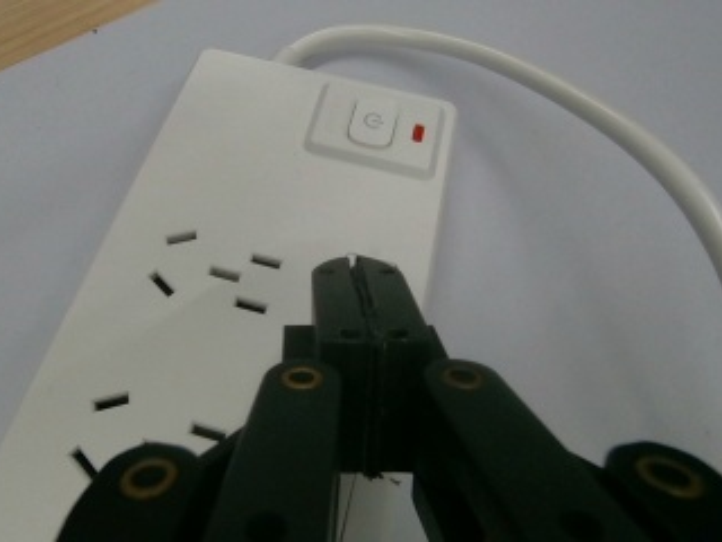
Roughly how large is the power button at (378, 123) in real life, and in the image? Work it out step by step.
True span ≈ 1.3 cm
Edge pixels: (350, 123), (395, 123)
Apparent span = 395 - 350 = 45 px
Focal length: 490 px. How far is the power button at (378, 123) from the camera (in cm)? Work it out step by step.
Distance from the camera = focal length · true span / apparent span = 490 · 1.3 / 45 = 14.2 cm
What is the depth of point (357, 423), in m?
0.08
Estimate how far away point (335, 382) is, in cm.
7.1
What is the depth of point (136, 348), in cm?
11.5
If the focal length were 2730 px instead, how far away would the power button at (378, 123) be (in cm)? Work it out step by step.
Distance from the camera = focal length · true span / apparent span = 2730 · 1.3 / 45 = 78.9 cm
